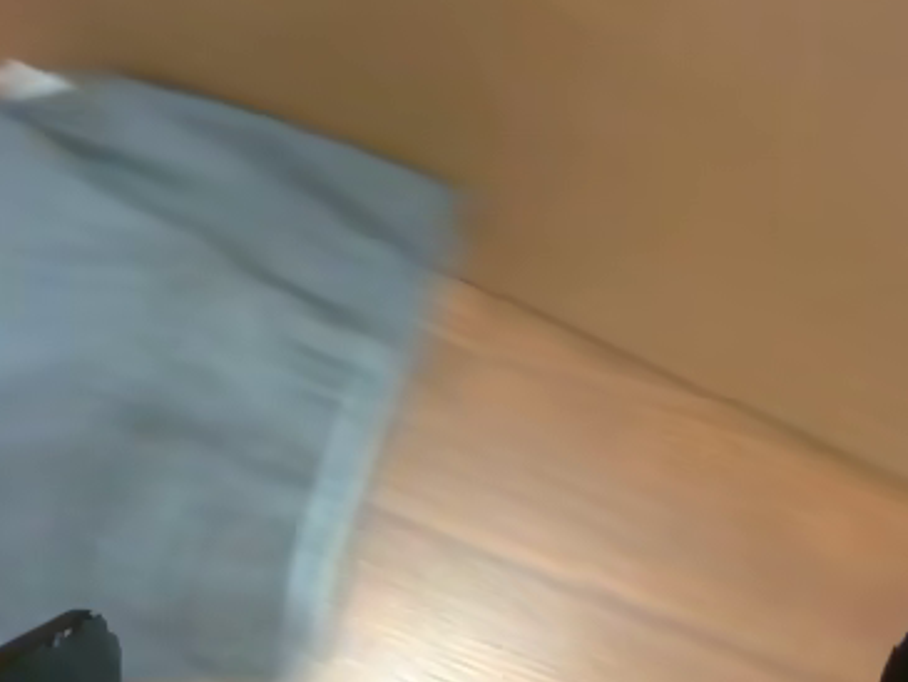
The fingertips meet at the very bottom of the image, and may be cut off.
In the photo, the grey fabric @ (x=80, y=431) is found to the left of the gripper.
In the gripper's forward direction, the gap from the tips to the grey fabric measures 25 cm.
